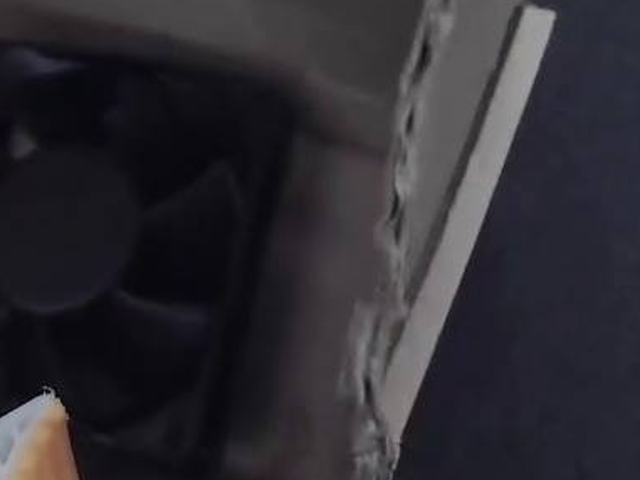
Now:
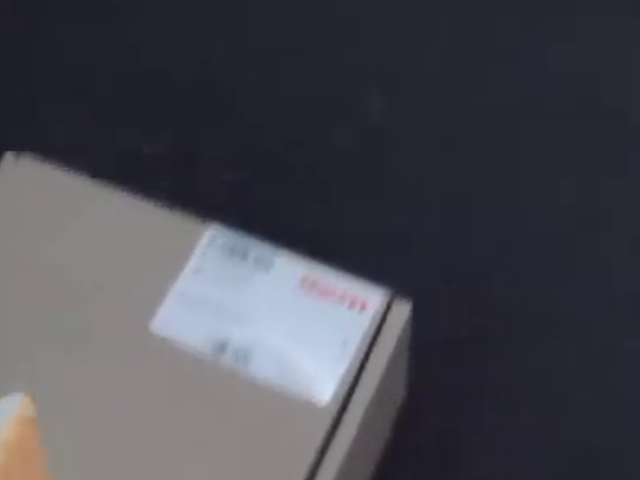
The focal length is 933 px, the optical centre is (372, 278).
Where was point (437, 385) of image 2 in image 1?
[531, 189]
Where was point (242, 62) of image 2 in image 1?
out of view
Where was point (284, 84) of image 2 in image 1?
out of view
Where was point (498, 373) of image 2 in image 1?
[618, 173]
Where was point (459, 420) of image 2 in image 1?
[568, 244]
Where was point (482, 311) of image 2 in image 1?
[587, 82]
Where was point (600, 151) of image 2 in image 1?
out of view
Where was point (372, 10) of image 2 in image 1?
out of view
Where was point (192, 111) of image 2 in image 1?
out of view
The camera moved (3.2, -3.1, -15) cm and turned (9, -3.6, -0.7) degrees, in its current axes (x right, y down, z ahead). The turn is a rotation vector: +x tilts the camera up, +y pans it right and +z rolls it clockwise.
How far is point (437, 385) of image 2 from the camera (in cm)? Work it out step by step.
Match in image 1: (531, 189)
Lens distortion: small
Corrected for the turn = (531, 189) rotated by (-9, 3.6, 0.7) degrees = (592, 338)
Disparity in x = 592 - 437 = 155 px
Pixels from centre = 592 - 372 = 220 px
Depth = (focal length × move right - pixels from centre × move ahead) / disparity = (933 × 3.2 - 220 × (-15)) / 155 = (2985.6 - (-3300)) / 155 = 6285.6 / 155 = 40.6 cm
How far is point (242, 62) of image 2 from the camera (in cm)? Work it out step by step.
Match in image 1: out of view, so can't triangulate
Depth by eye ≈ 48.8 cm
